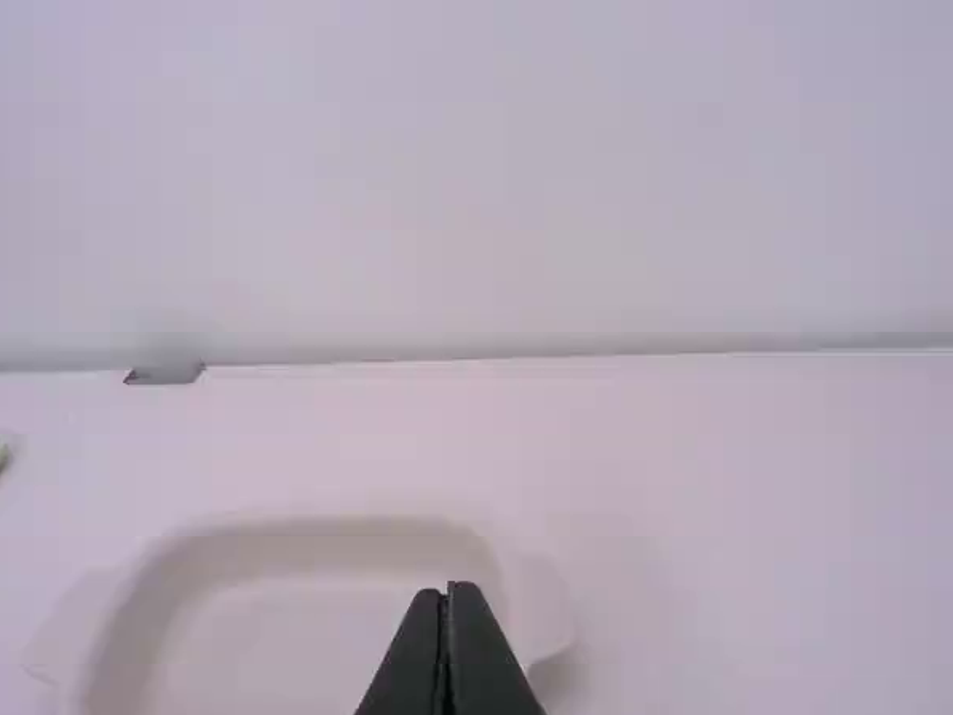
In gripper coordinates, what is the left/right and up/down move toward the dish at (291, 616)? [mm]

82 mm left; 178 mm down

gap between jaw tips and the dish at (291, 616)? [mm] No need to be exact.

261 mm

